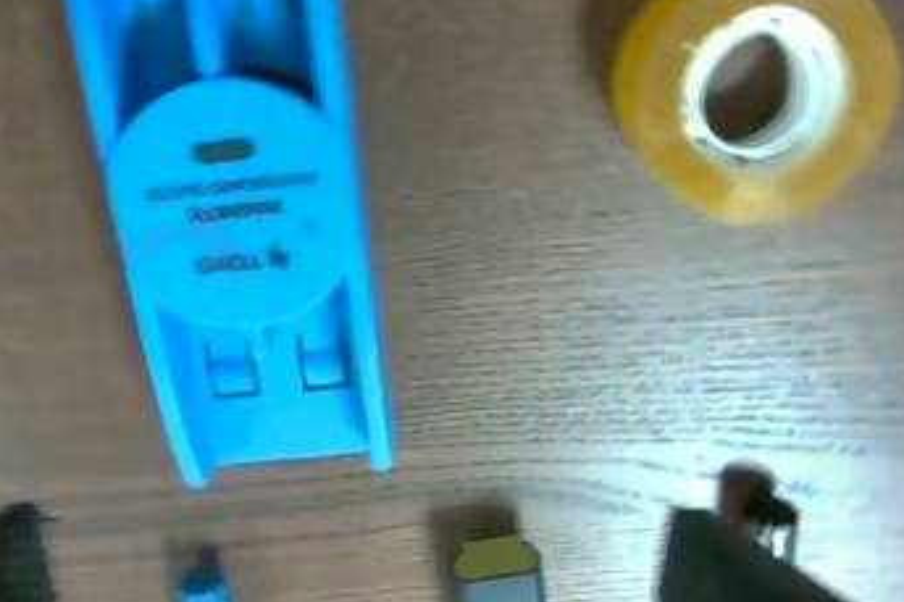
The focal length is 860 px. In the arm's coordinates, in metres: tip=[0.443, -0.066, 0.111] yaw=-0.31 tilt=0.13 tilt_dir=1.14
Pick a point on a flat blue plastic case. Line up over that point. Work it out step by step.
Flat blue plastic case: pixel (227, 159)
Going straight down, the gripper lands at: (358, 269)
Error right in the picture ≈ -0.028 m
Error up in the picture ≈ 0.024 m
Picture right, in the arm's axes = (cos(yaw), sin(yaw)) = (cos(-0.31), sin(-0.31)) = (0.952, -0.305)
Picture up, in the arm's axes = (-sin(yaw), cos(yaw)) = (0.305, 0.952)
Move = error right · picture right + error up · picture up = -0.028 · (0.952, -0.305) + 0.024 · (0.305, 0.952) = (-0.019, 0.031) m
Goal = tip + move = (0.443, -0.066) + (-0.019, 0.031) = (0.424, -0.035) m
Length of the move = √((-0.019)² + 0.031²) = 0.036 m
Lined up to begin with (within 0.02 m)? 0.036 ≥ 0.02, so no
